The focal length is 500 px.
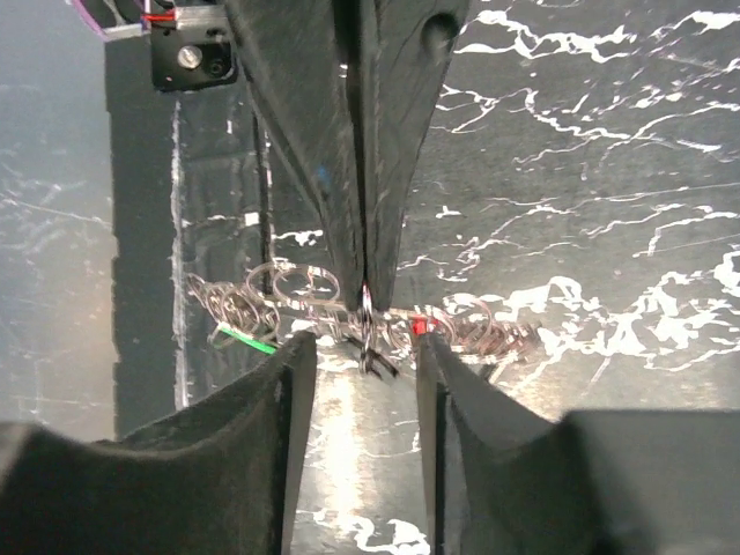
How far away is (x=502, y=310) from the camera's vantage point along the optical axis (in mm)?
346

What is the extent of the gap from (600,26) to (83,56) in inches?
16.57

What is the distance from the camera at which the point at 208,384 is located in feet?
1.214

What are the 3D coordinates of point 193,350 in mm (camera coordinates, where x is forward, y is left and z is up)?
(375, 130, -54)

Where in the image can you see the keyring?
[293, 283]

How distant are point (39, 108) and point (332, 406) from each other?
35.1 centimetres

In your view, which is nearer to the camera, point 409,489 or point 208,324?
point 409,489

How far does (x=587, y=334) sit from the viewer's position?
0.335m

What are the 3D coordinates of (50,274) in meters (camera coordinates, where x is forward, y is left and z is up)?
(0.402, 0.251, 0.002)

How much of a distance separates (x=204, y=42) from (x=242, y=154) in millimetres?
102

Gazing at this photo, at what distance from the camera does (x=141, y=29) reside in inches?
16.85

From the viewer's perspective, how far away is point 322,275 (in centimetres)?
36.9

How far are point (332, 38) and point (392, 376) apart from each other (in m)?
0.278

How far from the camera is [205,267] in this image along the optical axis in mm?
385

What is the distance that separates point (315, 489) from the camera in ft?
1.131

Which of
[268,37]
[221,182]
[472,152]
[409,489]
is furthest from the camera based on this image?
[221,182]

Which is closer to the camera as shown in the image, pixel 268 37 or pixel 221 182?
pixel 268 37

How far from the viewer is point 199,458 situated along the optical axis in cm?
6.0
